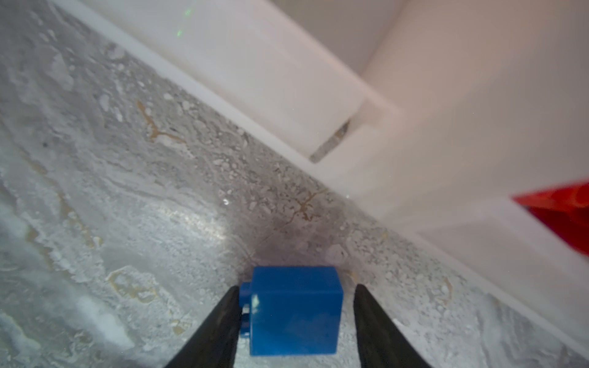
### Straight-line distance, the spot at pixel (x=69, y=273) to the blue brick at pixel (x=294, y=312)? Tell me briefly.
Estimated: 10.1 cm.

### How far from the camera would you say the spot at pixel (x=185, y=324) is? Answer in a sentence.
It's 10.2 cm away.

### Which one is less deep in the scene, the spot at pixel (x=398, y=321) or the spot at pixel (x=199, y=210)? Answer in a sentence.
I'd say the spot at pixel (x=199, y=210).

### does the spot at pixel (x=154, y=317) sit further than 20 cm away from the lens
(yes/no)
No

